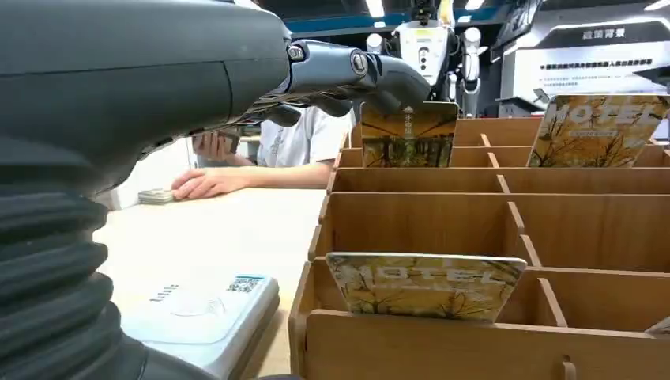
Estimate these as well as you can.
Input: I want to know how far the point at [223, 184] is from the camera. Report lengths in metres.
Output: 0.603
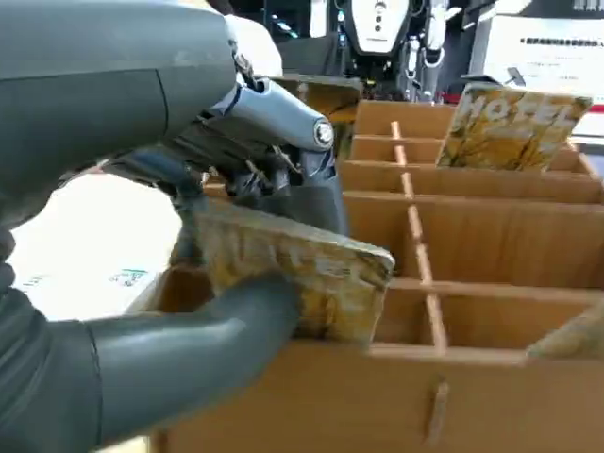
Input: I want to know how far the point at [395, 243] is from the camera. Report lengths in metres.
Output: 0.183
